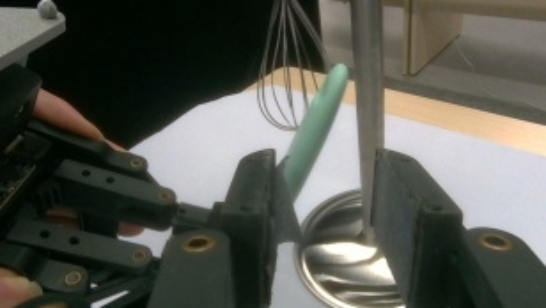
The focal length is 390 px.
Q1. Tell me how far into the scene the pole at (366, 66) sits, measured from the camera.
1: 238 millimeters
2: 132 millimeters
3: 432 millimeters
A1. 1

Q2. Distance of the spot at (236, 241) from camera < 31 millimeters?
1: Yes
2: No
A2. 2

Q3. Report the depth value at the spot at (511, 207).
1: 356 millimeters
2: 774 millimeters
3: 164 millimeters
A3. 1

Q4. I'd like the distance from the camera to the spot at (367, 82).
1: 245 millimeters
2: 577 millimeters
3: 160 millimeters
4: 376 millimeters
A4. 1

